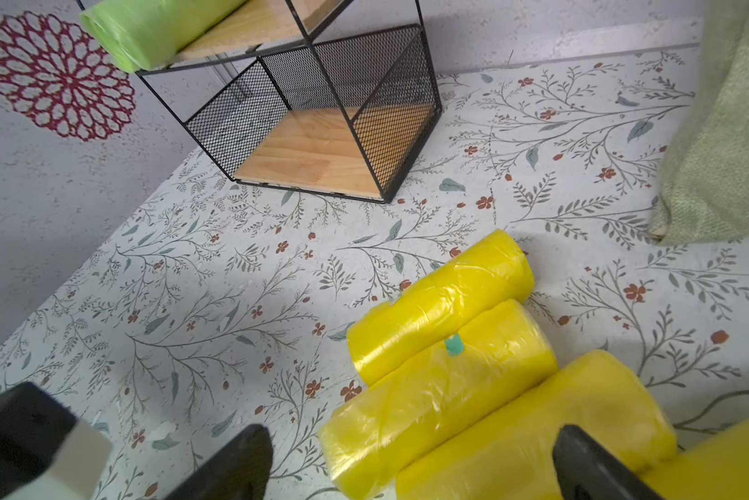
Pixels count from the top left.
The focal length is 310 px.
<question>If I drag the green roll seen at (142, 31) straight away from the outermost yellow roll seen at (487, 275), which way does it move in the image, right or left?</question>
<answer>left</answer>
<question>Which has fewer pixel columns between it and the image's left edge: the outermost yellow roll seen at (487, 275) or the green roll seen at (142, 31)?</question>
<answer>the green roll</answer>
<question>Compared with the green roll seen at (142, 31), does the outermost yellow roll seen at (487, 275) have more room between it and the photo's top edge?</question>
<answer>yes</answer>
